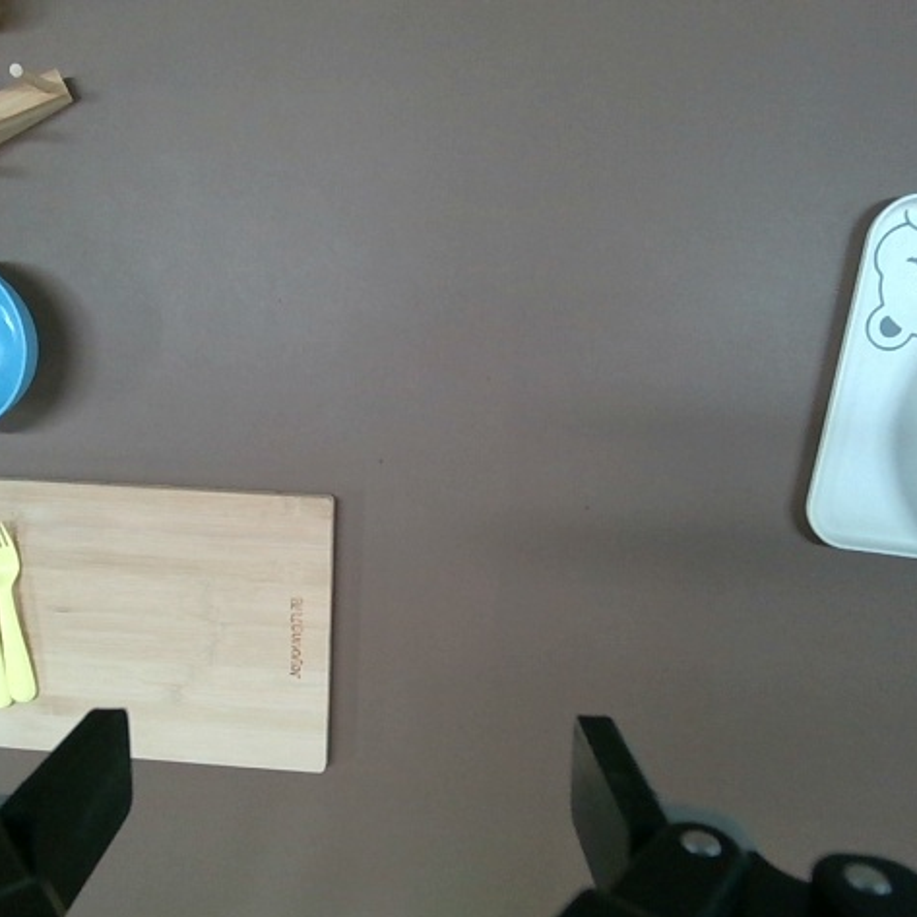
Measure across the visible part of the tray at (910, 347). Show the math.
Real span ≈ 27.2 cm
Edge pixels: (909, 554), (911, 196)
Apparent span = sqrt((911 - 909)^2 + (554 - 196)^2) = 358 px
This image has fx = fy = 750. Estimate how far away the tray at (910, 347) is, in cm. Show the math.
Distance from the camera = focal length * real span / apparent span = 750 * 27.2 / 358 = 57.0 cm
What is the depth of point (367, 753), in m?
0.645
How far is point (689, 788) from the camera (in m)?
0.637
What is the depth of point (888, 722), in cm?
61.8
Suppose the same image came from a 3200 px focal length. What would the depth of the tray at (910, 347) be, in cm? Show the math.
Distance from the camera = focal length * real span / apparent span = 3200 * 27.2 / 358 = 243.1 cm
